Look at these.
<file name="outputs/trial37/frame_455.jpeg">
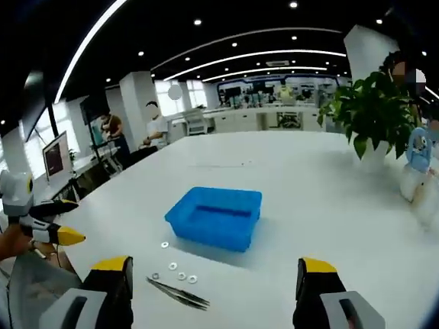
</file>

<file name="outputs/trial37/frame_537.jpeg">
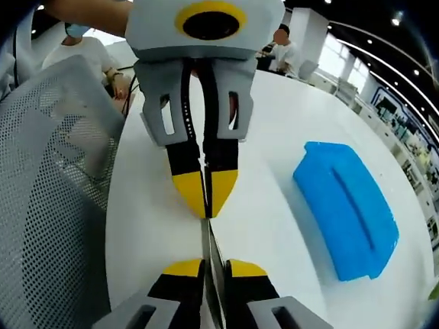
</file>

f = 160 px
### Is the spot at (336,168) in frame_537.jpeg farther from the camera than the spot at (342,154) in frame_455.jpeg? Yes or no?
no

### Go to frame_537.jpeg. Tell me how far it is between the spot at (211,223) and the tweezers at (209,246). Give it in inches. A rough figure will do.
1 inch

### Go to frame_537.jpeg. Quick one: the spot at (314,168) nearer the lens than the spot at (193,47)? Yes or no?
no

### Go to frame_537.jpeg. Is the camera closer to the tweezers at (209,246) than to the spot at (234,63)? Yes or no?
no

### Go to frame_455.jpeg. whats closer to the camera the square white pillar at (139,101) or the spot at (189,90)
the square white pillar at (139,101)

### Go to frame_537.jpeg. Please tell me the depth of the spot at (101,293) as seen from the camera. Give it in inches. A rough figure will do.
3 inches

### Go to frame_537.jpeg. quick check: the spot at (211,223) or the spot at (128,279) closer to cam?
the spot at (128,279)

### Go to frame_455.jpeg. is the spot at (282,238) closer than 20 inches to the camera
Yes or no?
yes

